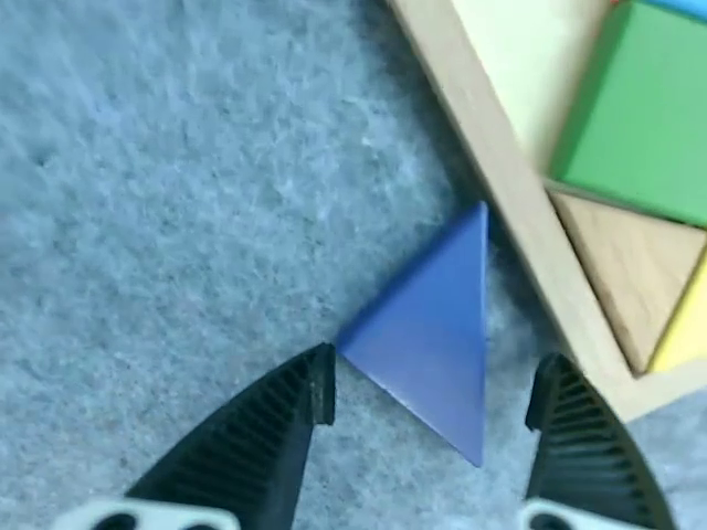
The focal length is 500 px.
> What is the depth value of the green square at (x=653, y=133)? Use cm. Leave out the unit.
9.7
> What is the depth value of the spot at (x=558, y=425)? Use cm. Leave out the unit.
9.2
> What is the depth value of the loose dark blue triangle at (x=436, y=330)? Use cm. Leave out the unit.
11.1
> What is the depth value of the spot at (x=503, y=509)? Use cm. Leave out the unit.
13.7
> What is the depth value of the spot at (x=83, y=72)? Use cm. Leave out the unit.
10.2
